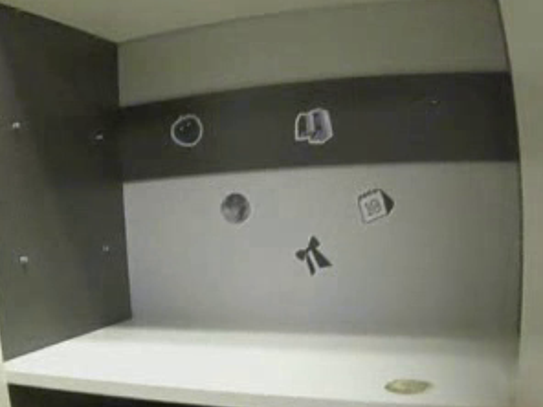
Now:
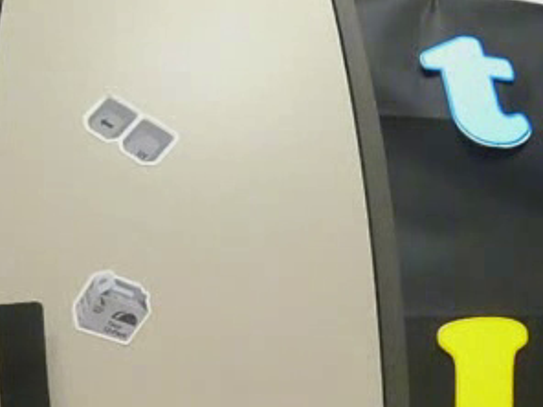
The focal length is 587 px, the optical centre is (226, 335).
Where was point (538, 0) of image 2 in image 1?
out of view
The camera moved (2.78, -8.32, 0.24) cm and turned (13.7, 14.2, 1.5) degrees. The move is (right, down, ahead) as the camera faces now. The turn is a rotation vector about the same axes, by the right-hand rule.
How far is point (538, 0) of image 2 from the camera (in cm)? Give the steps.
Match in image 1: out of view, so can't triangulate
Depth: about 110.4 cm
